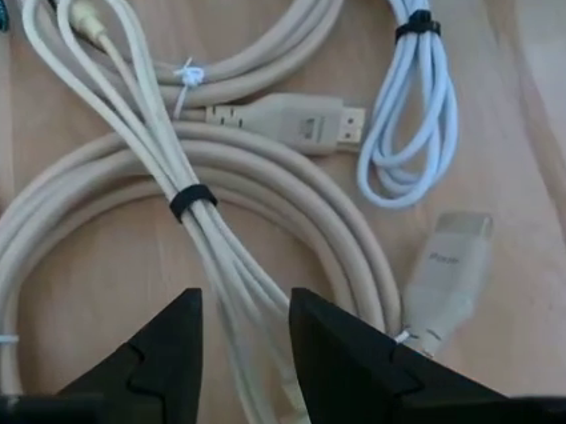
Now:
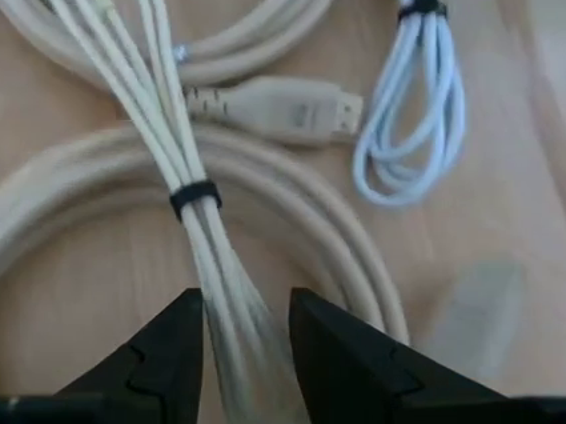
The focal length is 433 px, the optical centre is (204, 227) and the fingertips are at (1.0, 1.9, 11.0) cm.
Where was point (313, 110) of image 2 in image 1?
[319, 123]
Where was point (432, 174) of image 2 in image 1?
[429, 176]
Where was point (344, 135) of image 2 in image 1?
[348, 144]
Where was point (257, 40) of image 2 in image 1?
[266, 62]
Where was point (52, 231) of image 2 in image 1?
[76, 225]
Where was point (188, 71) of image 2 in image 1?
[207, 92]
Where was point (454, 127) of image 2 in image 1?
[449, 133]
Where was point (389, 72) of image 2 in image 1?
[388, 86]
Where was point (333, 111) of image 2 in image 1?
[337, 123]
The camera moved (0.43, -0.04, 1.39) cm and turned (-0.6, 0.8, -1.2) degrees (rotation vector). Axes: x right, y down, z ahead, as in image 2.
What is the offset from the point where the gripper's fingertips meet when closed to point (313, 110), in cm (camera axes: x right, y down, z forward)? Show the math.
Match in image 1: (319, 123)
Lens distortion: small
With the camera's turn undone = (319, 123) rotated by (0.6, -0.8, 1.2) degrees = (315, 121)
Disparity in y = 121 - 110 = 11 px
Pixels from centre = 121 - 227 = -106 px
Depth = (focal length * move down - pixels from centre * move ahead) / disparity = (433 * (-0.04) - (-106) * 1.39) / 11 = (-17.32 - (-147.34)) / 11 = 130.02 / 11 = 11.8 cm
Right of the camera = (x - centre x) * depth / focal length = (313 - 204) * 11.8 / 433 = 3.0 cm
Down from the camera = (y - centre y) * depth / focal length = (110 - 227) * 11.8 / 433 = -3.2 cm
From the fingertips = (right, down, depth) - fingertips = (3.0, -3.2, 11.8) - (1.0, 1.9, 11.0) = (2.0, -5.1, 0.8) cm
Between the fingers? no
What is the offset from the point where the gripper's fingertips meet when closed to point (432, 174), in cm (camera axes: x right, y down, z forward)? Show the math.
Match in image 1: (429, 176)
Lens distortion: small
With the camera's turn undone = (429, 176) rotated by (0.6, -0.8, 1.2) degrees = (423, 176)
Disparity in x = 423 - 432 = -9 px, too small to triangulate
Depth: about 12.0 cm
Right of the camera = (x - centre x) * depth / focal length = (432 - 204) * 12.0 / 433 = 6.3 cm
Down from the camera = (y - centre y) * depth / focal length = (174 - 227) * 12.0 / 433 = -1.5 cm
From the fingertips = (right, down, depth) - fingertips = (6.3, -1.5, 12.0) - (1.0, 1.9, 11.0) = (5.3, -3.4, 1.0) cm
Between the fingers? no
